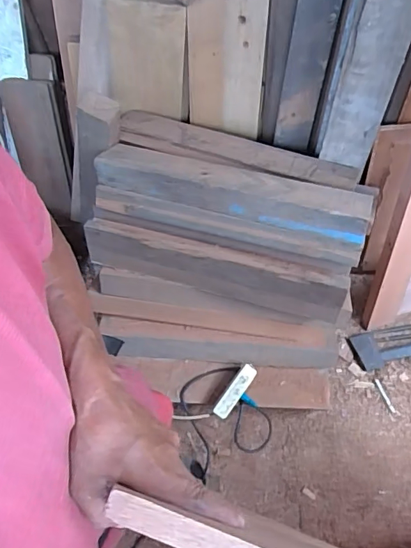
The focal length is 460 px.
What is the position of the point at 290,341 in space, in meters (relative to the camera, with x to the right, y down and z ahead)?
(0.234, 0.184, 1.269)

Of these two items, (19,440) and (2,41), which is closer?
(19,440)

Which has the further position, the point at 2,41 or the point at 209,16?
the point at 2,41

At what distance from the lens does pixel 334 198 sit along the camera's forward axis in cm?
102.7

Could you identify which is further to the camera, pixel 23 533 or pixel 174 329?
pixel 174 329

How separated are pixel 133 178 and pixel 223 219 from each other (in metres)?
0.241

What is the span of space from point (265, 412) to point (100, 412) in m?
1.032

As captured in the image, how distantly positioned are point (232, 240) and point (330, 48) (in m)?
0.502

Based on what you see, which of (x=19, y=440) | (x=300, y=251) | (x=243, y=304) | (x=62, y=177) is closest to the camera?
(x=19, y=440)

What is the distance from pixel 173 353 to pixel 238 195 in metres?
0.500

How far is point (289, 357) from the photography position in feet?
4.215

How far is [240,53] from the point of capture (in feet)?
3.738

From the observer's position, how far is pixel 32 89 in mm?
1396

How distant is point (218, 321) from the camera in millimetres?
1265

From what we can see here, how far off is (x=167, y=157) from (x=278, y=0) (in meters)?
0.469

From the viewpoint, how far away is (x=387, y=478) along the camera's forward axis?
1296 millimetres

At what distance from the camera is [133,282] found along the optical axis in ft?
4.031

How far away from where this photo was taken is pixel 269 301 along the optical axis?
1.169m

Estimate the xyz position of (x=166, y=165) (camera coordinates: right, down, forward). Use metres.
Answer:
(-0.095, -0.264, 1.108)

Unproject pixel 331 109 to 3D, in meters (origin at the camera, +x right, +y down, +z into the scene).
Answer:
(0.301, -0.394, 1.092)

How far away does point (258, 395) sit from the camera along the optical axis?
49.90 inches

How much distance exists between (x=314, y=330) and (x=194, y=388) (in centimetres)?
36.9

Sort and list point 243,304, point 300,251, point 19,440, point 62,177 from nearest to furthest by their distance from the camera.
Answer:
point 19,440
point 300,251
point 243,304
point 62,177
